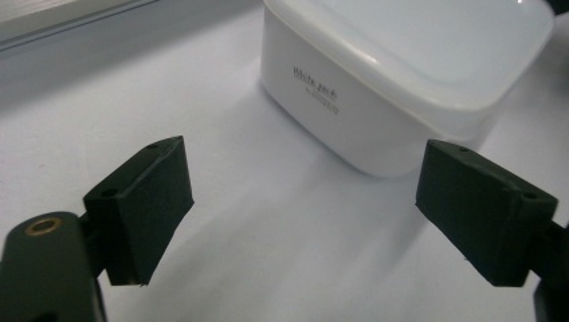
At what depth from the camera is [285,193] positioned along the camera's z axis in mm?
143

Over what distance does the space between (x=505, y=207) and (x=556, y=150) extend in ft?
0.57

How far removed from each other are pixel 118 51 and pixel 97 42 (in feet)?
0.05

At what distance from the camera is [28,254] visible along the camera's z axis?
0.187ft

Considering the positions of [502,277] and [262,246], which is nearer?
[502,277]

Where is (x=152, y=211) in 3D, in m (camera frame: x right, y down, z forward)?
(-0.036, 0.014, 0.079)

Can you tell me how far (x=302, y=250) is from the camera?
130 millimetres

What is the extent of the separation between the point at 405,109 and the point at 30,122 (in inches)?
6.82

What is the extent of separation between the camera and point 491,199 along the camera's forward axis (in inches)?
2.89

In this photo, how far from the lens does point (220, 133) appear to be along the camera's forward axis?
156 mm

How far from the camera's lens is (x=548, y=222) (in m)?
0.07

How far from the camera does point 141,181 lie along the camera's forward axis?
0.07 meters

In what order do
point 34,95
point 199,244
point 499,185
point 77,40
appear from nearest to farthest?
point 499,185
point 199,244
point 34,95
point 77,40

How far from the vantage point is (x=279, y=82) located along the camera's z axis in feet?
0.51

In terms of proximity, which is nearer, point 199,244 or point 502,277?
point 502,277

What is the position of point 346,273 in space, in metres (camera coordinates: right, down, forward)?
(0.027, 0.049, 0.128)
